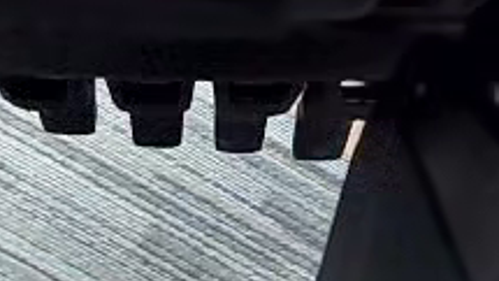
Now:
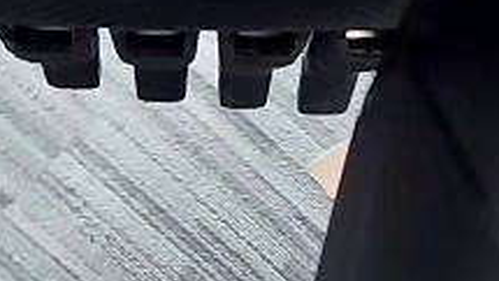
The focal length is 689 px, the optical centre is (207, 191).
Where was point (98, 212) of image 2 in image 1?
[35, 183]
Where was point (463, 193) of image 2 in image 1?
on the gripper
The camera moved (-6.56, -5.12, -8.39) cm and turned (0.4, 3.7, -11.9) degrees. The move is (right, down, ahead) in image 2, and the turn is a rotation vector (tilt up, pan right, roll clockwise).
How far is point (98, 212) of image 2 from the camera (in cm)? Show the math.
Same point in image 1: (35, 183)
Lens distortion: small
Without the rotation = (35, 183) rotated by (-0.4, -3.7, 11.9) degrees = (-8, 147)
Parallax in x = -8 - 98 = -106 px
Pixels from centre = -8 - 207 = -215 px
Depth = (focal length * move right - pixels from centre * move ahead) / parallax = (689 * (-6.56) - (-215) * (-8.39)) / (-106) = (-4519.84 - 1803.85) / (-106) = -6323.69 / (-106) = 59.7 cm
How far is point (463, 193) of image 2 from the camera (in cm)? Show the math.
Same point in image 1: it moves with the camera, so can't triangulate
Depth ~ 5.2 cm
